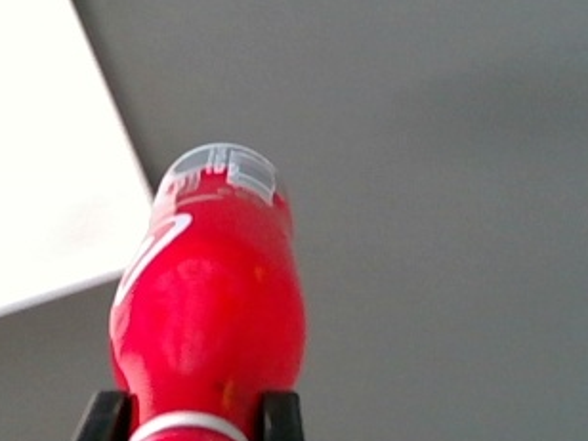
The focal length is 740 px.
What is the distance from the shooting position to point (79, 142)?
0.477 m

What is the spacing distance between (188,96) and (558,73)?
23.8 centimetres

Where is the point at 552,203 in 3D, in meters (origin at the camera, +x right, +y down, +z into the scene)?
(0.173, -0.012, 0.511)

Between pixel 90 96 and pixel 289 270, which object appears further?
pixel 90 96

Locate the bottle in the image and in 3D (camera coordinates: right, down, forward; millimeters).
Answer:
[207, 304], at (-19, 18, 158)

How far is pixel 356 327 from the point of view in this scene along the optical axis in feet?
1.755

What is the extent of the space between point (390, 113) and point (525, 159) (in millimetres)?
96

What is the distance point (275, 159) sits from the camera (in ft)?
1.608

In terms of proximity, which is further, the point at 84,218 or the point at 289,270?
the point at 84,218

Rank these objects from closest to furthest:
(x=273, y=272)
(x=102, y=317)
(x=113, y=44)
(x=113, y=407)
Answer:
(x=113, y=407), (x=273, y=272), (x=113, y=44), (x=102, y=317)

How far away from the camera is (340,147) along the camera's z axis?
0.490m

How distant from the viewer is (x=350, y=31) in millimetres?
466

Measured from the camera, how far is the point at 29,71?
46.1 centimetres

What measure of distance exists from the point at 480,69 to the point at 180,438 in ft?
1.312

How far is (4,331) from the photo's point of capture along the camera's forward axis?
52.1cm

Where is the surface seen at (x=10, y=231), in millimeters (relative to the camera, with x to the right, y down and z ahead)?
(-197, 8, 497)

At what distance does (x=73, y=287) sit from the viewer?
51.2 centimetres

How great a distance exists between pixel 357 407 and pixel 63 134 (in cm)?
29.0
